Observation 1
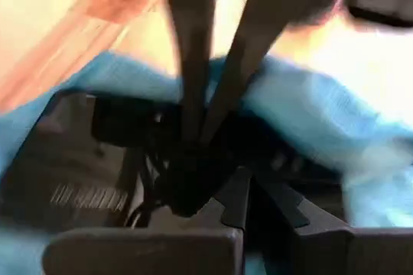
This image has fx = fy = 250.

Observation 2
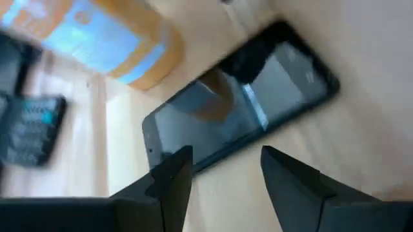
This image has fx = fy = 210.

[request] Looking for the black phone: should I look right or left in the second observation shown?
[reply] right
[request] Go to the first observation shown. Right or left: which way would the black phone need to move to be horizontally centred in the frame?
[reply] right
